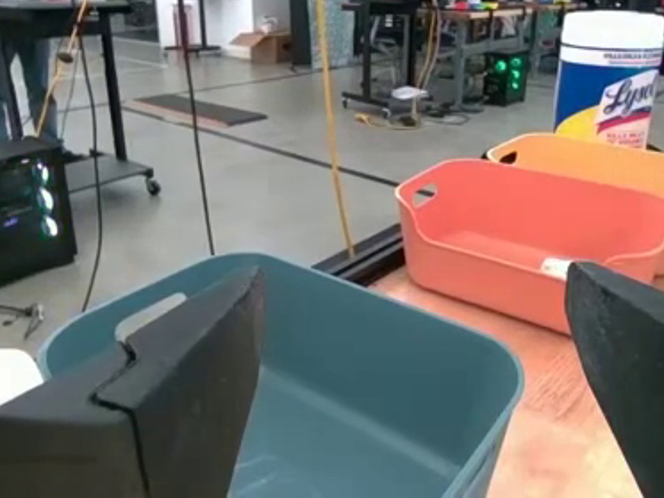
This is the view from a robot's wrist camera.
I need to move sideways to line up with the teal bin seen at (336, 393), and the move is 24 mm left.
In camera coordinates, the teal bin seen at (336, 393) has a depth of 341 mm.
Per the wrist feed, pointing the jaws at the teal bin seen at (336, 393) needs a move down.
